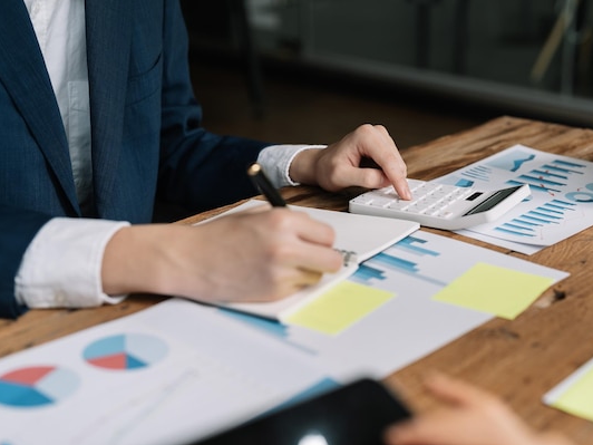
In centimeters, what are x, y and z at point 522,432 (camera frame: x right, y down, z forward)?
(14, 13, 52)

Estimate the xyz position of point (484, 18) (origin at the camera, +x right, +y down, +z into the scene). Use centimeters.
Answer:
(88, -95, 387)

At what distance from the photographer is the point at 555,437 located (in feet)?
1.78

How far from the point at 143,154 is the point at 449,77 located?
3.03 metres

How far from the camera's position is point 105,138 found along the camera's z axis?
1.18 metres

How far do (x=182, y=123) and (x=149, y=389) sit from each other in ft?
2.49

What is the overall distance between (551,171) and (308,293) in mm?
550

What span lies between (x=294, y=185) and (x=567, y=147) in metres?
0.46

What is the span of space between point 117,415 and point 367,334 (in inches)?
9.2

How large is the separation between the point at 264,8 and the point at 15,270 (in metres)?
4.19

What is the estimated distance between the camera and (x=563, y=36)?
365cm

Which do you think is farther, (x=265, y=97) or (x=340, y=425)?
(x=265, y=97)

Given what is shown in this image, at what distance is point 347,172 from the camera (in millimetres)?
1091

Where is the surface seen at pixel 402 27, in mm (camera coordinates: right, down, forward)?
(543, -994, 4227)

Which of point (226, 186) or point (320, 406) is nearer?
point (320, 406)

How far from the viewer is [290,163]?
1.17 metres

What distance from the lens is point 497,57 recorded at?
152 inches

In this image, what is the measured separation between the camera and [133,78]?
1.24m

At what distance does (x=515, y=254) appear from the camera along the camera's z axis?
0.92 metres

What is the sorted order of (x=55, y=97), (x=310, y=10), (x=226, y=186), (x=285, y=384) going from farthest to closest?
(x=310, y=10) > (x=226, y=186) > (x=55, y=97) > (x=285, y=384)

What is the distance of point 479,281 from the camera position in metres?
0.86

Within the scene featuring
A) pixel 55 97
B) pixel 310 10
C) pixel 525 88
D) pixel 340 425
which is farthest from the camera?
pixel 310 10

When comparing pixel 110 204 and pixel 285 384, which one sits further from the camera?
pixel 110 204
